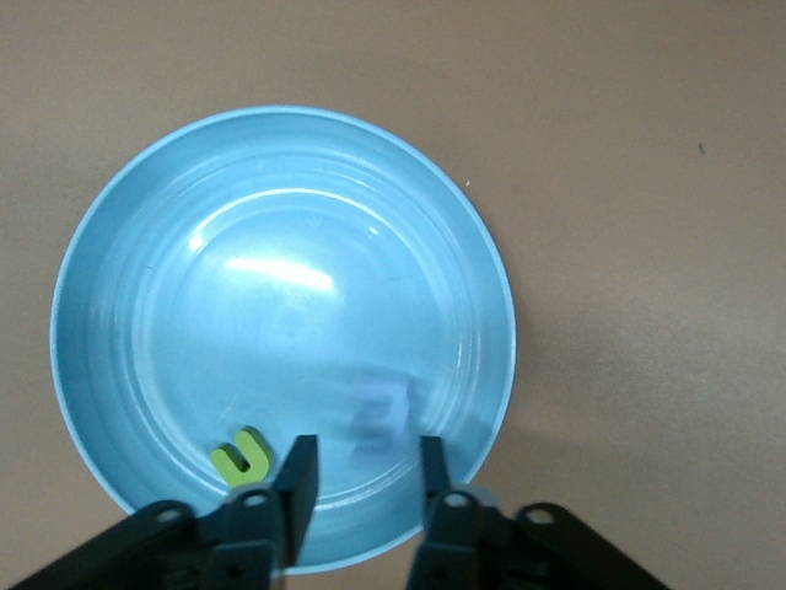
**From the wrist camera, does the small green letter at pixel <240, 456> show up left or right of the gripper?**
left

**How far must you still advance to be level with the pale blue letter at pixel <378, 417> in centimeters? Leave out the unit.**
5.7

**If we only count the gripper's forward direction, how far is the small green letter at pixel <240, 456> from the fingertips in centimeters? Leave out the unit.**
5.8

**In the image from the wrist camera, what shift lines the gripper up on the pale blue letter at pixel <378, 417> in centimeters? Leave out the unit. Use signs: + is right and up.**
+0.2, +0.3

